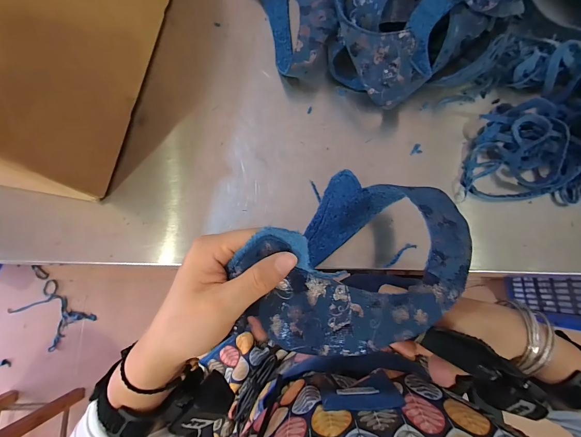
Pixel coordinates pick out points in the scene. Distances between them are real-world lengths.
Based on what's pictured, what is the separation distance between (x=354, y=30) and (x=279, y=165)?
0.17m

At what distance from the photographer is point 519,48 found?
36.7 centimetres

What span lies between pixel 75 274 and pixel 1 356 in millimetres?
396

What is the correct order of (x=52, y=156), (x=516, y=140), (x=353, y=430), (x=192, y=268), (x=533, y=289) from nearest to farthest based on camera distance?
(x=192, y=268)
(x=353, y=430)
(x=52, y=156)
(x=516, y=140)
(x=533, y=289)

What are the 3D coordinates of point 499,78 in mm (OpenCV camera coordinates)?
(270, -181, 376)

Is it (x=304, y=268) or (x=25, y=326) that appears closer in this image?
(x=304, y=268)

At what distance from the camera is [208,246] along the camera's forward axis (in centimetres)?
19.2

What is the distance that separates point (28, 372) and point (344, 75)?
1515 millimetres

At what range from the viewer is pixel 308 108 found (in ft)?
1.25

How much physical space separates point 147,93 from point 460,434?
50.8 cm

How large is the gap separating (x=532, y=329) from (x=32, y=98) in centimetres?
46.8

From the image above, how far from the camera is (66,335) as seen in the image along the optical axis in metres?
1.15

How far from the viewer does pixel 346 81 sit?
0.38 m

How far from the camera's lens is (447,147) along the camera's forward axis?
1.187ft

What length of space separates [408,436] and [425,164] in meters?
0.28

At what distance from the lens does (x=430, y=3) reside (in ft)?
1.07

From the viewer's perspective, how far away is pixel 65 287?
46.02 inches

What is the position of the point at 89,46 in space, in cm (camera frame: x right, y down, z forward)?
(-20.2, -17.2, 29.2)

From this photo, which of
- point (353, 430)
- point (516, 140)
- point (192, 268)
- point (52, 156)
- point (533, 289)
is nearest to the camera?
point (192, 268)

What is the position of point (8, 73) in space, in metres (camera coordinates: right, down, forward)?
(-0.218, -0.112, 0.225)

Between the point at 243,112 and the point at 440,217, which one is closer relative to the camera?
the point at 440,217

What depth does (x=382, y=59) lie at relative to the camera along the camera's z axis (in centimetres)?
31.7

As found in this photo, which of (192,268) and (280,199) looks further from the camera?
(280,199)
